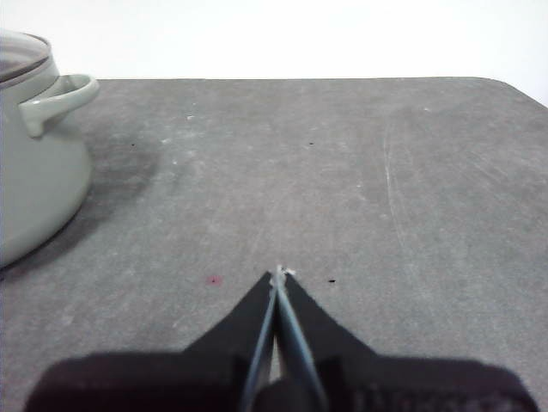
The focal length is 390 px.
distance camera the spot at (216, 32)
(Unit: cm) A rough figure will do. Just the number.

66

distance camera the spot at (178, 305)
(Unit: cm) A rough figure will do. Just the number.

28

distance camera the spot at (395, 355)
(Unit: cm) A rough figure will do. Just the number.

24

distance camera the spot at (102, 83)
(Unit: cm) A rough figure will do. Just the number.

68

